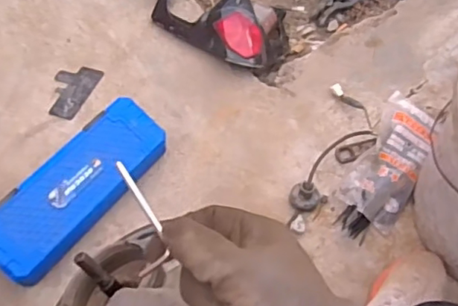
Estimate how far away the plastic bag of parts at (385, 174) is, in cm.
95.3
